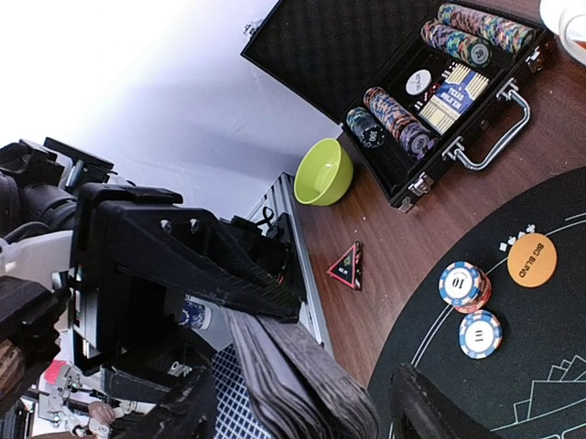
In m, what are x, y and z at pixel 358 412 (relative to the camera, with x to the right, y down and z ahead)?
(0.018, 0.058, 0.078)

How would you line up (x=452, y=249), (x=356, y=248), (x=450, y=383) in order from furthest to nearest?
(x=356, y=248) > (x=452, y=249) > (x=450, y=383)

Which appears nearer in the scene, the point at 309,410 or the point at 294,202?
the point at 309,410

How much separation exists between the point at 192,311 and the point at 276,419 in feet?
2.342

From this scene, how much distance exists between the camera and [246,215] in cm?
76.6

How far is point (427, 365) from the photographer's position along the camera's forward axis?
0.271m

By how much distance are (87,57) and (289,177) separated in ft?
1.620

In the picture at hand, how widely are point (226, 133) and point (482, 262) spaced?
513 millimetres

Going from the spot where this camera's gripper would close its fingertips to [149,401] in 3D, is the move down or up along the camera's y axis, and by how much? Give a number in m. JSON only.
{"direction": "down", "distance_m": 0.032}

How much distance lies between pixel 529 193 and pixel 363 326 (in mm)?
244

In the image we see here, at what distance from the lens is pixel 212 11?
42.9 cm

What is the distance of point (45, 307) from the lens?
8.2cm

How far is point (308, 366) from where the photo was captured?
0.091m

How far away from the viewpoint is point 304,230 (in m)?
0.544

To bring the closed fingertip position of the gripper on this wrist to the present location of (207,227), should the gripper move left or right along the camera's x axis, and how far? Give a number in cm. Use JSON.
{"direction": "left", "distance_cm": 4.6}

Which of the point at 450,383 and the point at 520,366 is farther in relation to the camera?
the point at 450,383

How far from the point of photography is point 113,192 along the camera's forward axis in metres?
0.122

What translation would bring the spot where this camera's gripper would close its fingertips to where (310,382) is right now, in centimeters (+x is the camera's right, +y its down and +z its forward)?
(0.2, -0.5, -0.8)

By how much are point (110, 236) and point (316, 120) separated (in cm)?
54.8

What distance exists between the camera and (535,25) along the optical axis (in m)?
0.237

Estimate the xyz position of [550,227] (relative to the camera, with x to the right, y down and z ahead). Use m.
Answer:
(0.227, 0.009, 0.214)

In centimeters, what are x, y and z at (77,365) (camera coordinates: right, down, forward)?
(-11.5, 7.8, 12.1)

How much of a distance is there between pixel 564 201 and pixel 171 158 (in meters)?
0.660

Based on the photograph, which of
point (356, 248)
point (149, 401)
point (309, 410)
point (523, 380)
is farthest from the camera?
point (356, 248)

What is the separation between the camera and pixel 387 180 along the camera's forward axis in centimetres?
38.9

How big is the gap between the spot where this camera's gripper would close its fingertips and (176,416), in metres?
0.044

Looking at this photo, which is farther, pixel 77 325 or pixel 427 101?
pixel 427 101
